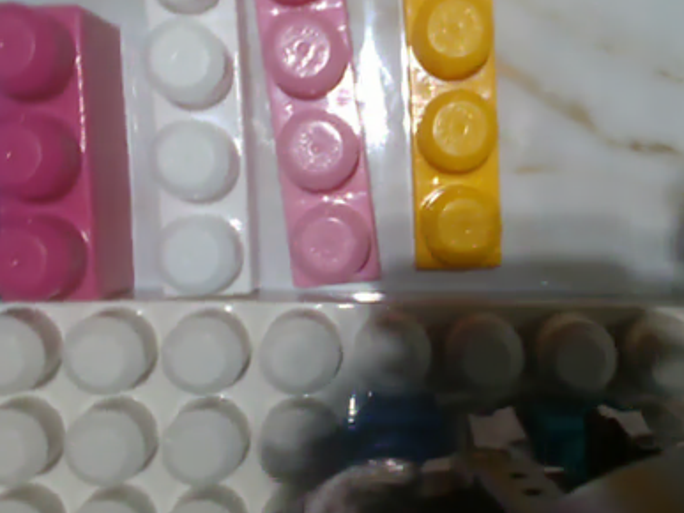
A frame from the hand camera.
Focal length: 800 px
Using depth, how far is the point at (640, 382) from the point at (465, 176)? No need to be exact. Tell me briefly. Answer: The straight-line distance between the point at (640, 382) and the point at (465, 176) is 9 cm.
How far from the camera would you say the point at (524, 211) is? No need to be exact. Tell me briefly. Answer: Seen from the camera, the point at (524, 211) lies at a depth of 30 cm.
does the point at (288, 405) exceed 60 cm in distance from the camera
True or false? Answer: False.
